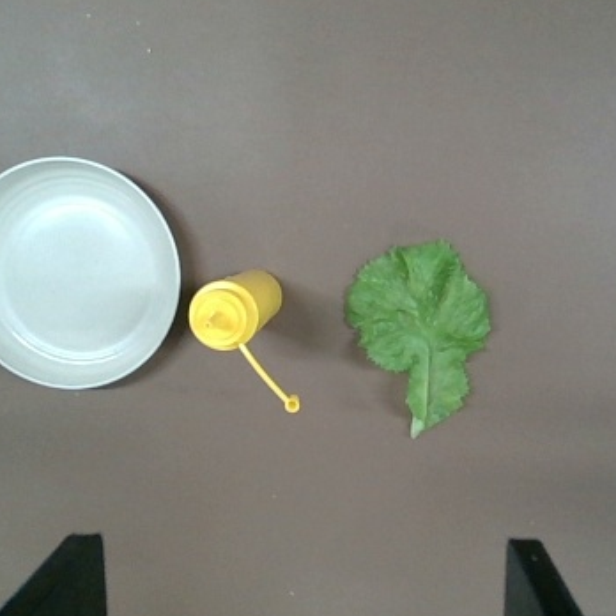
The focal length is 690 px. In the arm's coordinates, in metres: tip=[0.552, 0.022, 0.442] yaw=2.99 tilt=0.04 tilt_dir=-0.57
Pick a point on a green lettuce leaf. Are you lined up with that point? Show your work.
Green lettuce leaf: at (416, 310)
Spot straight below the gripper: (355, 323)
Gap right in the image ≈ 0.052 m
Gap up in the image ≈ 0.011 m
Image right, in the arm's axes = (cos(yaw), sin(yaw)) = (cos(2.99), sin(2.99)) = (-0.989, 0.151)
Image up, in the arm's axes = (-sin(yaw), cos(yaw)) = (-0.151, -0.989)
Move = gap right × image right + gap up × image up = 0.052 × (-0.989, 0.151) + 0.011 × (-0.151, -0.989) = (-0.053, -0.003) m
Goal = tip + move = (0.552, 0.022) + (-0.053, -0.003) = (0.499, 0.019) m
Distance to move = √((-0.053)² + (-0.003)²) = 0.053 m
Lined up (within 0.02 m)? 0.053 ≥ 0.02, so no
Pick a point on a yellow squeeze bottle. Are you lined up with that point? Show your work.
Yellow squeeze bottle: at (232, 307)
Spot straight below the gripper: (355, 323)
Gap right in the image ≈ -0.077 m
Gap up in the image ≈ 0.030 m
Image right, in the arm's axes = (cos(yaw), sin(yaw)) = (cos(2.99), sin(2.99)) = (-0.989, 0.151)
Image up, in the arm's axes = (-sin(yaw), cos(yaw)) = (-0.151, -0.989)
Move = gap right × image right + gap up × image up = -0.077 × (-0.989, 0.151) + 0.030 × (-0.151, -0.989) = (0.072, -0.041) m
Goal = tip + move = (0.552, 0.022) + (0.072, -0.041) = (0.624, -0.019) m
Distance to move = √(0.072² + (-0.041)²) = 0.083 m
Lined up (within 0.02 m)? 0.083 ≥ 0.02, so no
